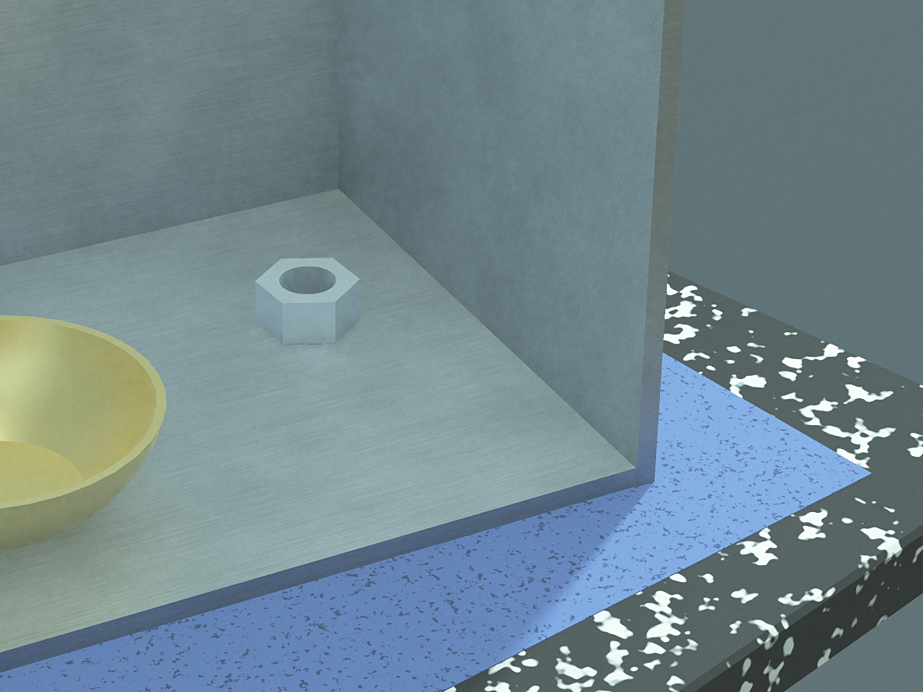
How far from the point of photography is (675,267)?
9.702 feet

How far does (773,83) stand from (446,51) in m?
2.423

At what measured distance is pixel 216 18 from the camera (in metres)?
1.021

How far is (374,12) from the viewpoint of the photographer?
101.6cm

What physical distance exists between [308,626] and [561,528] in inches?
3.79

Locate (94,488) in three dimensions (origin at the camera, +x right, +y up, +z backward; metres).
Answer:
(-0.111, -0.043, -0.841)

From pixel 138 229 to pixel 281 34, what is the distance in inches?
3.59

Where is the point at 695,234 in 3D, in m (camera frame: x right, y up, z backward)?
(0.254, 0.120, -3.021)

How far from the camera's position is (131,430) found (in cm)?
89.5

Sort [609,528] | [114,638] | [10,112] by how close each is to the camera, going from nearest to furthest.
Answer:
[114,638]
[609,528]
[10,112]

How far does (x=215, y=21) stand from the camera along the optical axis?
3.351 ft

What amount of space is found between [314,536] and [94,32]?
0.743 ft

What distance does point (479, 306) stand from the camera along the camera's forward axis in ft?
3.263

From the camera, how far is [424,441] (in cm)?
92.8

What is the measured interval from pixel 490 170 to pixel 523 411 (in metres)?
0.085

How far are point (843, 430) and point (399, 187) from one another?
0.193 metres

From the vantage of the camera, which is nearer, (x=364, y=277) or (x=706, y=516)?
(x=706, y=516)

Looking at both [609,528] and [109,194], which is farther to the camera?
[109,194]

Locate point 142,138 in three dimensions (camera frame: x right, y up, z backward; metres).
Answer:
(-0.118, 0.077, -1.030)

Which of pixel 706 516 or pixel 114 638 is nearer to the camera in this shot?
pixel 114 638

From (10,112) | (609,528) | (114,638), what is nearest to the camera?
(114,638)

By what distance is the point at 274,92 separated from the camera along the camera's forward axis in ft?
3.440

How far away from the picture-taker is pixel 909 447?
3.099 feet
